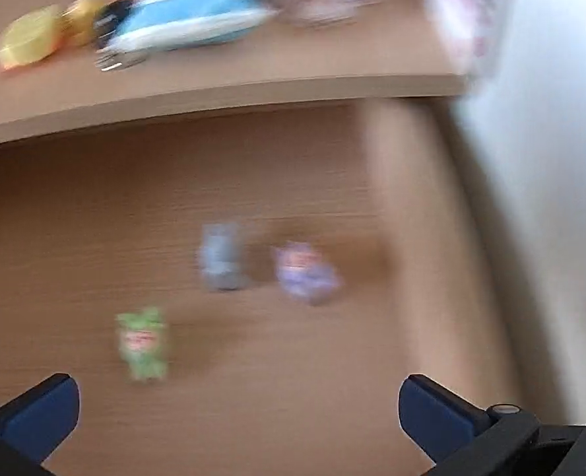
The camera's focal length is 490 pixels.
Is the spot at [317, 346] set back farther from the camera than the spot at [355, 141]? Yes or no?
no

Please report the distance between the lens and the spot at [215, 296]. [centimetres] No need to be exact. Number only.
31

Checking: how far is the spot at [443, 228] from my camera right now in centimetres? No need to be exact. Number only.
23

